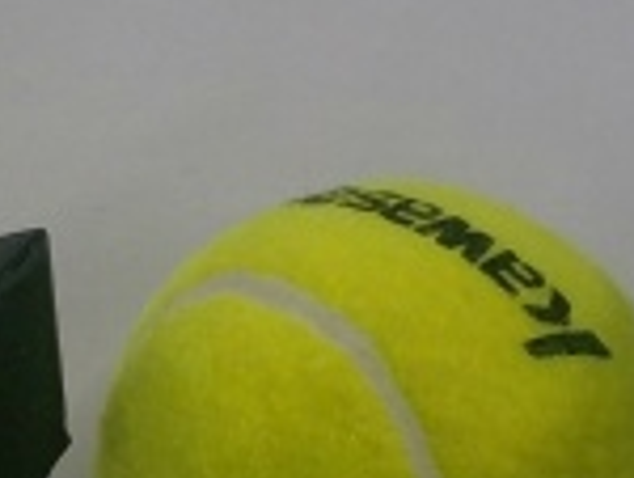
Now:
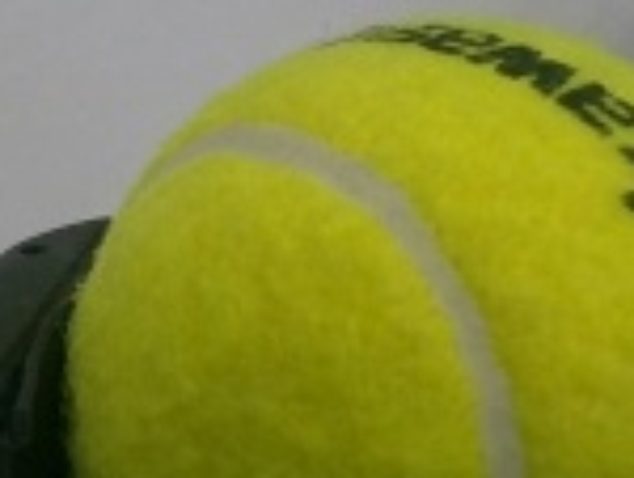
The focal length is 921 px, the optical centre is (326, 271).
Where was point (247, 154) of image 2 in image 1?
moved
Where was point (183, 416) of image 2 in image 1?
moved
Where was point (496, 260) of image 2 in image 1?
moved
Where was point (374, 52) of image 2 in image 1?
moved
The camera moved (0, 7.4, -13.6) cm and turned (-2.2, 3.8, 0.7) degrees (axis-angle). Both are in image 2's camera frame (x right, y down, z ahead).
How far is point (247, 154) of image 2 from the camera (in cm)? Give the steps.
In image 1: it moved, so can't triangulate
Depth: about 5.4 cm
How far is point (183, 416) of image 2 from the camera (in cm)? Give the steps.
In image 1: it moved, so can't triangulate
Depth: about 5.4 cm
